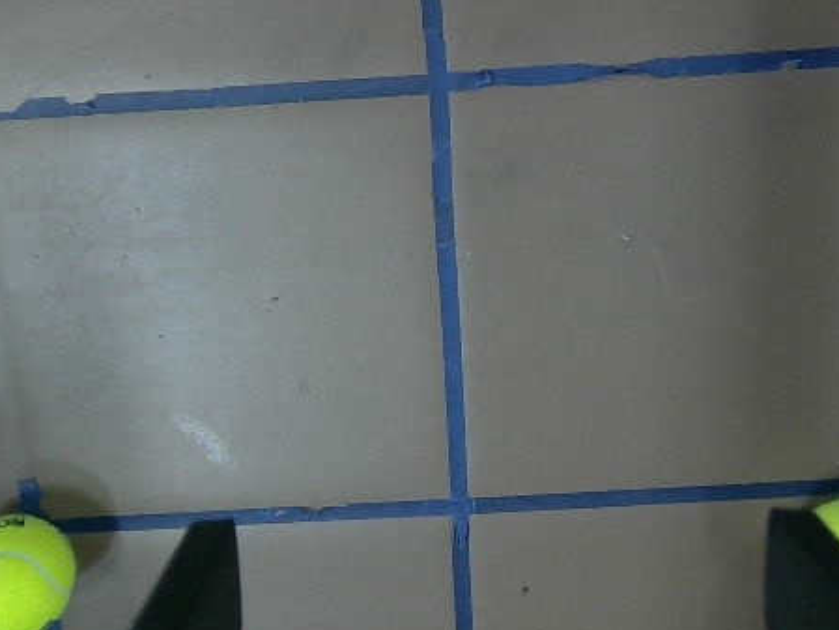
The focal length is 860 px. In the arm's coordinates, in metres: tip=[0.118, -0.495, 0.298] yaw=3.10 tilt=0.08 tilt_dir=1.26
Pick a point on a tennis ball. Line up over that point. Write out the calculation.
Tennis ball: pixel (6, 578)
Where the gripper would land: (467, 238)
Error right in the picture ≈ -0.238 m
Error up in the picture ≈ -0.164 m
Picture right, in the arm's axes = (cos(yaw), sin(yaw)) = (cos(3.10), sin(3.10)) = (-0.999, 0.042)
Picture up, in the arm's axes = (-sin(yaw), cos(yaw)) = (-0.042, -0.999)
Move = error right × picture right + error up × picture up = -0.238 × (-0.999, 0.042) + (-0.164) × (-0.042, -0.999) = (0.245, 0.154) m
New position = tip + move = (0.118, -0.495) + (0.245, 0.154) = (0.363, -0.341) m
Length of the move = √(0.245² + 0.154²) = 0.289 m
Already lined up (within 0.02 m)? 0.289 ≥ 0.02, so no
